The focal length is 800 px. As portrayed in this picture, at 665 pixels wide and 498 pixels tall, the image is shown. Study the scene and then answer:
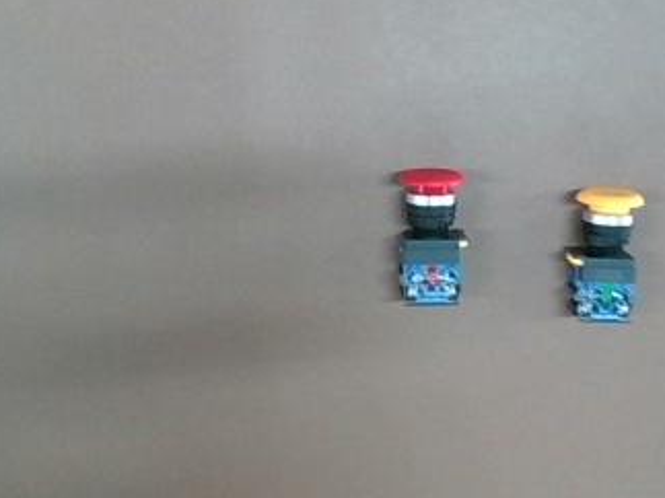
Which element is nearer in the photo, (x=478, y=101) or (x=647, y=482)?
(x=478, y=101)

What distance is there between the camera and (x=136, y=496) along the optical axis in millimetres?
520

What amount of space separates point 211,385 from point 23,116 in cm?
19.2

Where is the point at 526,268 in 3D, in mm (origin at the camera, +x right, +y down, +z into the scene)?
(120, 12, 483)

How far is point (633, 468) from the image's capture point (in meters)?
0.503

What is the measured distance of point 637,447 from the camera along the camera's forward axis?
1.641 feet

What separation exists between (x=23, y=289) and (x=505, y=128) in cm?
30.3

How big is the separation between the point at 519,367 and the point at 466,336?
0.132 ft

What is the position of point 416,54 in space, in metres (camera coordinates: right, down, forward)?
(0.050, -0.113, 0.462)

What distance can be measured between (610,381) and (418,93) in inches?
8.60

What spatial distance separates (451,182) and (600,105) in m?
0.103

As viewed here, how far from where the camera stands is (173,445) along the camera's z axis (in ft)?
1.681

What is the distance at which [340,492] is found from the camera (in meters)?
0.514

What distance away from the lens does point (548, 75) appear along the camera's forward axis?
0.461m

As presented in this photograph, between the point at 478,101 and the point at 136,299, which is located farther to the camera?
the point at 136,299

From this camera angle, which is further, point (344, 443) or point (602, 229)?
point (344, 443)

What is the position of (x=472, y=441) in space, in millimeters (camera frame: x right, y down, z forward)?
(90, 124, 504)

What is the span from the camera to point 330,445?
0.508 meters

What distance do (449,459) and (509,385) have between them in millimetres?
62

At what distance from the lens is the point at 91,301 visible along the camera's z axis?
0.497 metres

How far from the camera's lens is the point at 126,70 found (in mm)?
471
